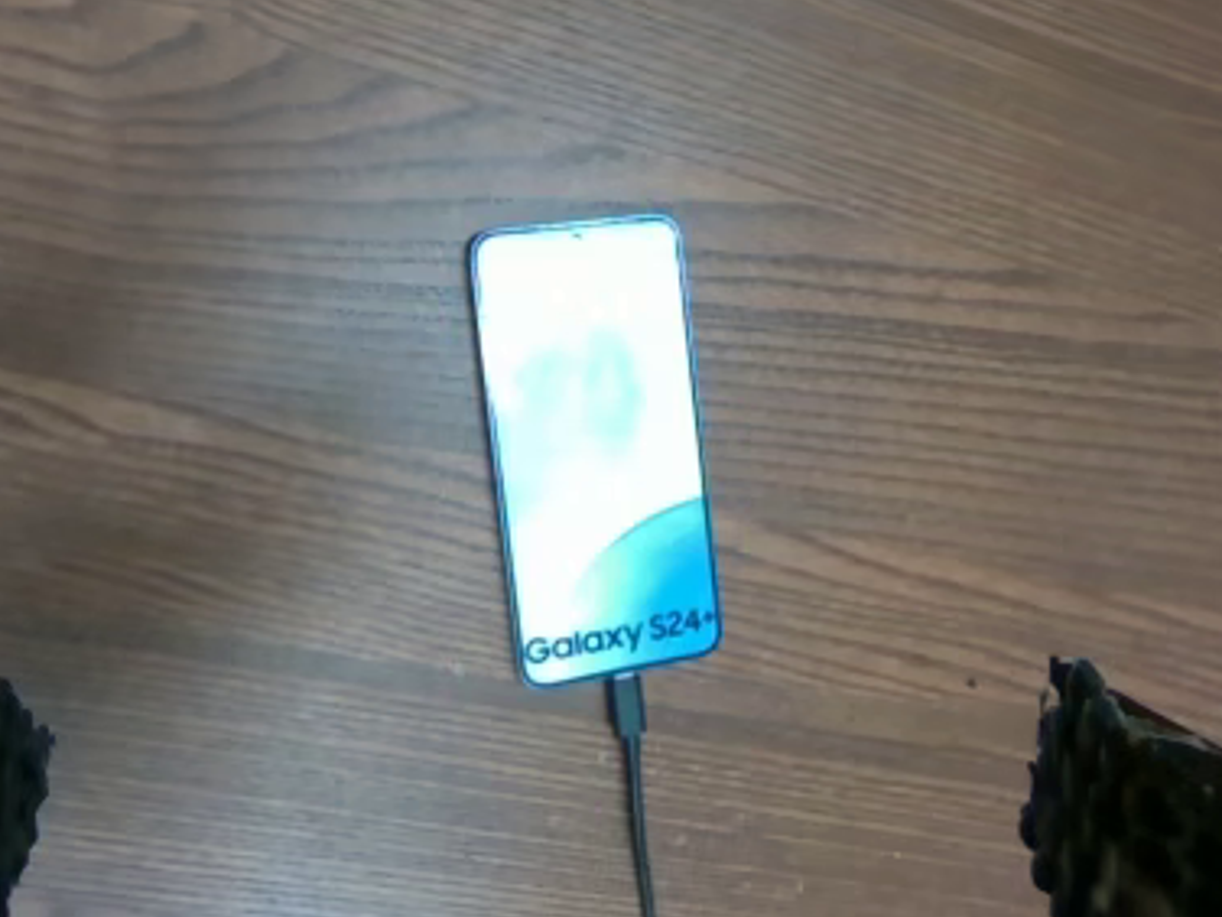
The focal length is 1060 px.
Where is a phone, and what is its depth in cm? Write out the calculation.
Location: (576, 281)
Edges: (573, 224), (619, 671)
Size in pixels = sqrt((619 - 573)**2 + (671 - 224)**2) = 449 px
Actual size ~ 15.5 cm
Distance = focal length * actual size / size in pixels = 1060 * 15.5 / 449 = 36.6 cm
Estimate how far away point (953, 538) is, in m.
0.413
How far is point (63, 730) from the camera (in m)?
0.330
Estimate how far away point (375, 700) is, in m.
0.355
